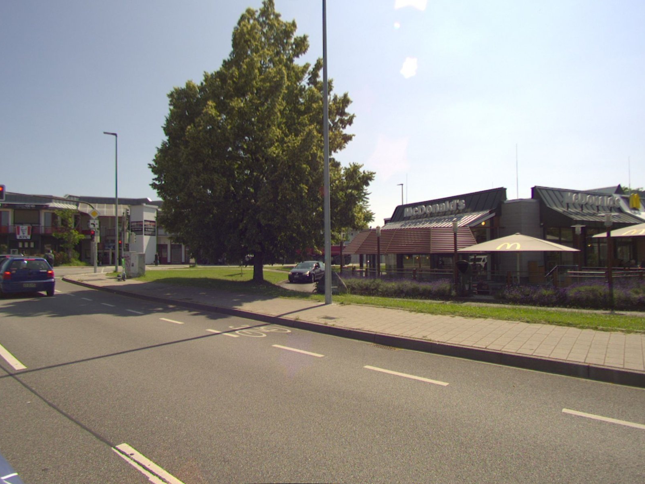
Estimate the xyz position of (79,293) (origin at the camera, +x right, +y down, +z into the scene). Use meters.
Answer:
(-9.61, 1.95, 15.28)

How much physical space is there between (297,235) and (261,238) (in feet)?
11.9

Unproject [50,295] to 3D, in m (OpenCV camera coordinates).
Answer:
(-9.56, 1.81, 13.53)

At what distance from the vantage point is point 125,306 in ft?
37.1

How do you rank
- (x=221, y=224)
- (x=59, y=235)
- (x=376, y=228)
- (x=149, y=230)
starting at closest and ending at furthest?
(x=221, y=224) < (x=376, y=228) < (x=59, y=235) < (x=149, y=230)

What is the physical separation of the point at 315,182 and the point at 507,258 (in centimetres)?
1409

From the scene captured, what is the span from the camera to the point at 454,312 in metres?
8.85

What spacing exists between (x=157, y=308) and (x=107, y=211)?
160ft

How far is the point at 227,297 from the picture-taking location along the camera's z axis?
1207 cm

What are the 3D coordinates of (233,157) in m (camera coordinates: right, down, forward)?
(-3.79, -3.47, 16.85)

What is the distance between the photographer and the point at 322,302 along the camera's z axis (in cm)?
1086

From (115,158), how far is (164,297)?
675 inches

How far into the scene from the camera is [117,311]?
10289 mm

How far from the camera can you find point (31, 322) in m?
8.30

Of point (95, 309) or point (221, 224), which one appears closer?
point (95, 309)

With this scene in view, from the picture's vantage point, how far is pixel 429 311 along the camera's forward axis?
9.06 meters

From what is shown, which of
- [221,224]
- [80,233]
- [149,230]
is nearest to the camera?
[221,224]

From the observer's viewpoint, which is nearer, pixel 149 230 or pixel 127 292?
pixel 127 292

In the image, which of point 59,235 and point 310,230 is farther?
point 59,235

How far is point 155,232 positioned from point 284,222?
4471 centimetres

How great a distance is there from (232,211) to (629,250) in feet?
83.9

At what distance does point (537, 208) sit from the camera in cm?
2329

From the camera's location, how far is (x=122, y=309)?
10.4 meters
